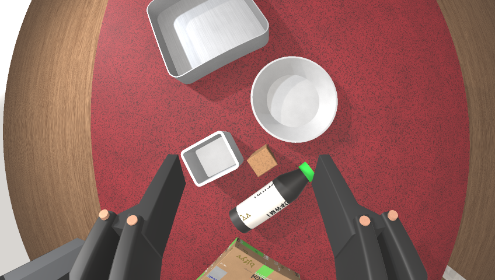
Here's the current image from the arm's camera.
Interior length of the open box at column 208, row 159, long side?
6.4 centimeters
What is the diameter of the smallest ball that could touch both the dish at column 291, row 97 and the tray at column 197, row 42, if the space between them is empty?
4.0 centimeters
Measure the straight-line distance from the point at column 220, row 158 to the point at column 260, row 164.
12.0 centimeters
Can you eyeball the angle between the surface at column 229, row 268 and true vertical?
90°
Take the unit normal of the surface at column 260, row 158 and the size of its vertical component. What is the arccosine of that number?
0°
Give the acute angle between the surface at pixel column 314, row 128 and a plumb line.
44°
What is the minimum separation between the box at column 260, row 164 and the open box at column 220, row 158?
1.8 centimeters
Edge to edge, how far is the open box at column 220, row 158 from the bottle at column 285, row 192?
4.9 centimeters
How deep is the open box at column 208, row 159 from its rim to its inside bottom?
5.1 centimeters
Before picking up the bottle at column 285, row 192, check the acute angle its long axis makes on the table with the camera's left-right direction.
38°
